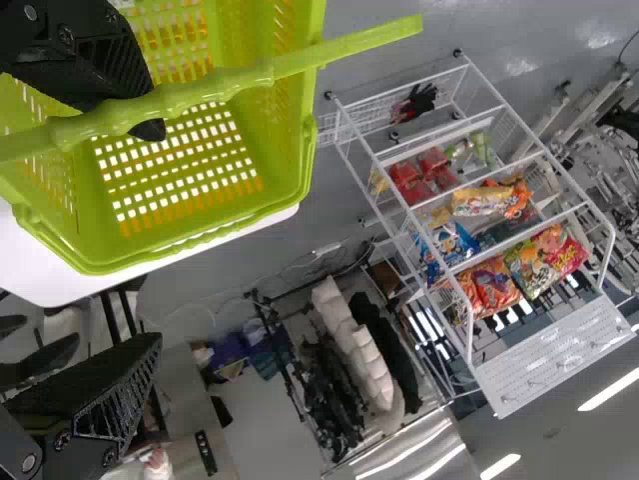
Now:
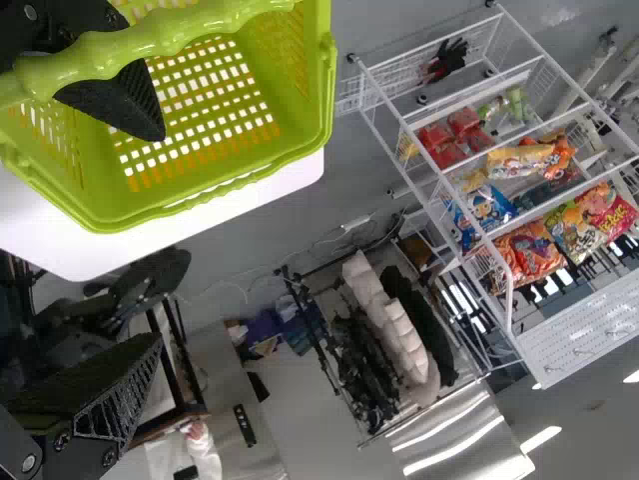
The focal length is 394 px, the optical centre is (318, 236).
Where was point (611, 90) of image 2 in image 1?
[565, 136]
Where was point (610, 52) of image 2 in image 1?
[564, 102]
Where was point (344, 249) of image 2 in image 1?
[315, 274]
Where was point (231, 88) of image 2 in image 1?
[219, 143]
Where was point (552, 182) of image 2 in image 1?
[511, 221]
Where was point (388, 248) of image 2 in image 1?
[358, 274]
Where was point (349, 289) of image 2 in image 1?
[318, 314]
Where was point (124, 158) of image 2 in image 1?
[117, 204]
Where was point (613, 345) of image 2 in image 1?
[563, 377]
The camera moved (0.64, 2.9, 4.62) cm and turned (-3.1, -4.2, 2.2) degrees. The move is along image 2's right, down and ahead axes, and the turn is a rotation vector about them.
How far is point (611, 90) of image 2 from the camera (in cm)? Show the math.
Match in image 1: (565, 136)
Lens distortion: small
Without the rotation = (565, 136) rotated by (3.1, 4.2, -2.2) degrees = (607, 96)
Disparity in y = 96 - 90 = 6 px, too small to triangulate
Estimated depth: about 314.0 cm
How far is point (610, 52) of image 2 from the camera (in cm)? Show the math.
Match in image 1: (564, 102)
Lens distortion: small
Without the rotation = (564, 102) rotated by (3.1, 4.2, -2.2) degrees = (606, 59)
Disparity in y = 59 - 52 = 7 px, too small to triangulate
Estimated depth: about 256.2 cm
